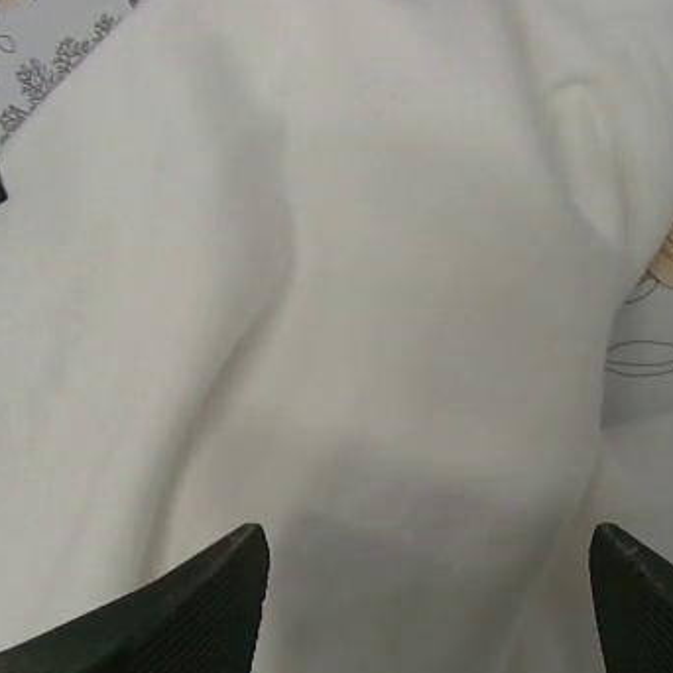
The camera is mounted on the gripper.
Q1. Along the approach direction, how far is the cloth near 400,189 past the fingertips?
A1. The forward distance from the fingertips along the approach axis to the cloth near 400,189 is 0.063 meters.

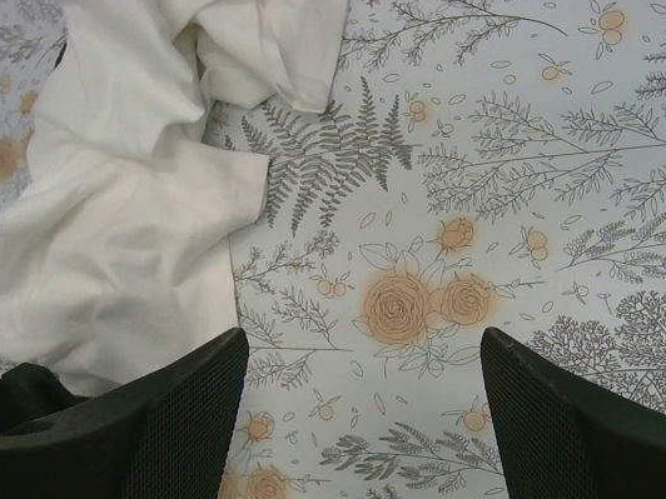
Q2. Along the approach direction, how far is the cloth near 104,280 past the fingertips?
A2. The forward distance from the fingertips along the approach axis to the cloth near 104,280 is 0.115 meters.

